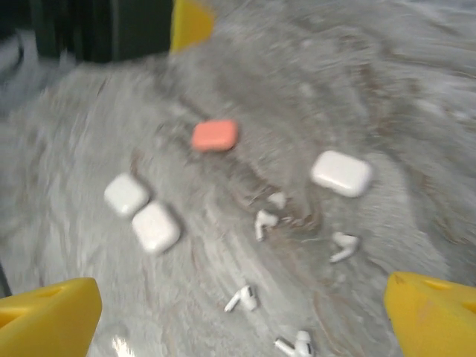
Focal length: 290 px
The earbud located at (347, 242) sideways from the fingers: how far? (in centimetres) right: 10.3 centimeters
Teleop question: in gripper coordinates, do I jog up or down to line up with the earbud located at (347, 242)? down
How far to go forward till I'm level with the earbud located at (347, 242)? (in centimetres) approximately 15.3 centimeters
